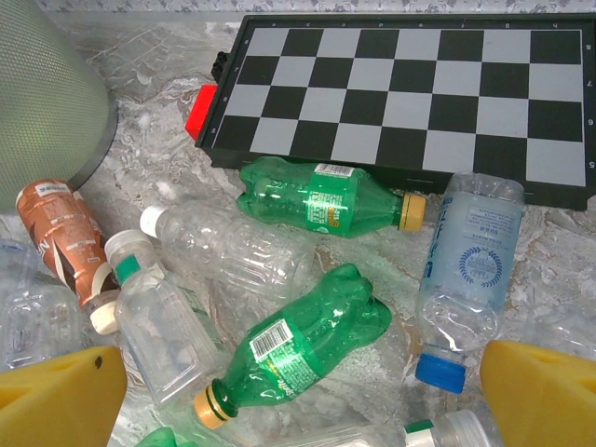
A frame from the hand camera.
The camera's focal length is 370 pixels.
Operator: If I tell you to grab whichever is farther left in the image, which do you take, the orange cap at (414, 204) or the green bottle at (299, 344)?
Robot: The green bottle.
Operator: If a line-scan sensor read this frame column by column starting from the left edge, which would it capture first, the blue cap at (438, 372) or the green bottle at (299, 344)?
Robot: The green bottle.
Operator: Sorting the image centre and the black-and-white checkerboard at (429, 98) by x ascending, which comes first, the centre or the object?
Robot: The centre.
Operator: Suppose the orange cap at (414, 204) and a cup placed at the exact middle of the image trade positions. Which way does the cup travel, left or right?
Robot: Right.
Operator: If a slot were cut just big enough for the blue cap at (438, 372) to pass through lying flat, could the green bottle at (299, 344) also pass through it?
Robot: No.
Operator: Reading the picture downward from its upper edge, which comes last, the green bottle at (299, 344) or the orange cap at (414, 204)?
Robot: The green bottle.
